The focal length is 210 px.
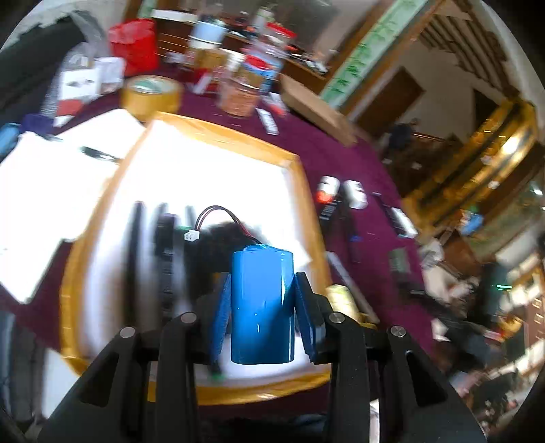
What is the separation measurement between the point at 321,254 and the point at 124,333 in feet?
0.68

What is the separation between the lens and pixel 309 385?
135 millimetres

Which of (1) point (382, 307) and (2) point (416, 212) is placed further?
(2) point (416, 212)

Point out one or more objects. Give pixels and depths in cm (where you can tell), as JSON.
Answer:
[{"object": "tape roll", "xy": [152, 94], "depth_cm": 25.1}, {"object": "red bag", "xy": [135, 44]}, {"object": "yellow-rimmed white tray", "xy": [308, 204]}, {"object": "blue battery pack", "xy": [262, 303], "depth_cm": 10.7}]

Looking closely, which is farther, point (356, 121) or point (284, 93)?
point (356, 121)

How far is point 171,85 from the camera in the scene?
0.953 ft

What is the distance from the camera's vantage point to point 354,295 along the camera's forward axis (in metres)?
0.29

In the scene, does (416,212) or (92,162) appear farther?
(416,212)

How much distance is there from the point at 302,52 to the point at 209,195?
4.519ft

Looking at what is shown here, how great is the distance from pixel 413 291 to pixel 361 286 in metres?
0.12

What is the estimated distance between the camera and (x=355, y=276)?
1.042 feet

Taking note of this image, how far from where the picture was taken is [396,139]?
268.6 centimetres

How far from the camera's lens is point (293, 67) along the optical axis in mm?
985

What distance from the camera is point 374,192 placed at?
55.8 cm

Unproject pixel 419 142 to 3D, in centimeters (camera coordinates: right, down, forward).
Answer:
(257.6, -134.3, 253.1)

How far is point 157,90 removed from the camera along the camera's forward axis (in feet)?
0.89

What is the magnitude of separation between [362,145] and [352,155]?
23.4 centimetres

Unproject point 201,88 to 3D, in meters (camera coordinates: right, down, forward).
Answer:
(-0.134, -0.299, 0.381)
